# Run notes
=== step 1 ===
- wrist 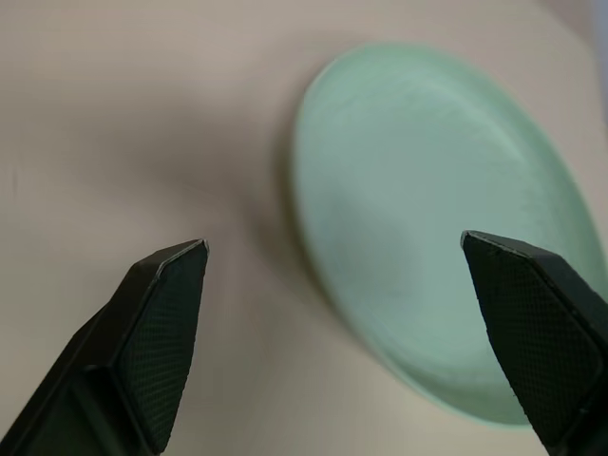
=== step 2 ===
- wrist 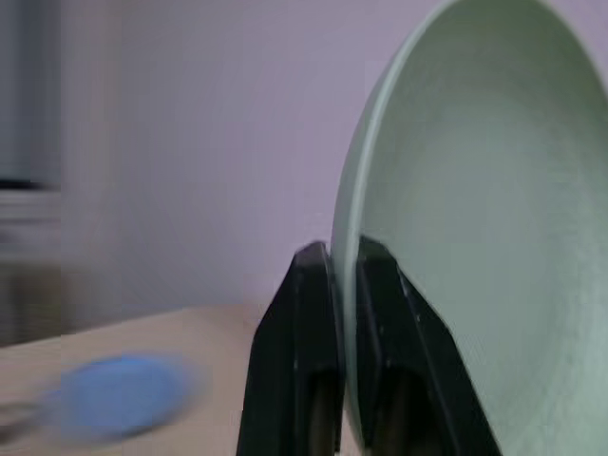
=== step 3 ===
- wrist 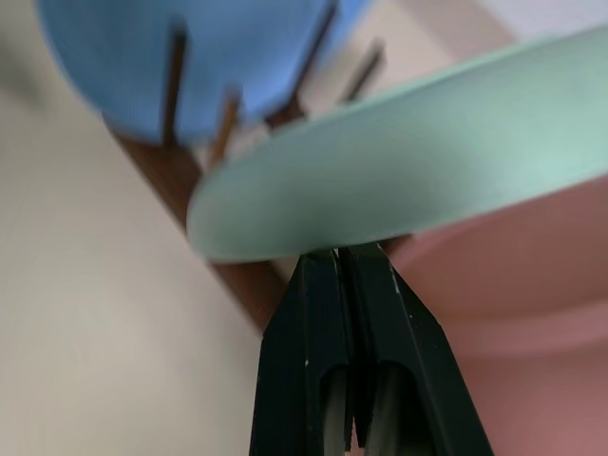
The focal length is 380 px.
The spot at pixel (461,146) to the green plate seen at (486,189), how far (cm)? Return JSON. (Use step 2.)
{"result_cm": 2.2}
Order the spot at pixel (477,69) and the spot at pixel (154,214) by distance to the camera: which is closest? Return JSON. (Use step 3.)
{"result": "spot at pixel (477,69)"}
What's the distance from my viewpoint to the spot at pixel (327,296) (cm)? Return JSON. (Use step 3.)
{"result_cm": 6.6}
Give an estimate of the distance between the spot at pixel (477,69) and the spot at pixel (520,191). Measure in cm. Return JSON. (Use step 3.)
{"result_cm": 2.3}
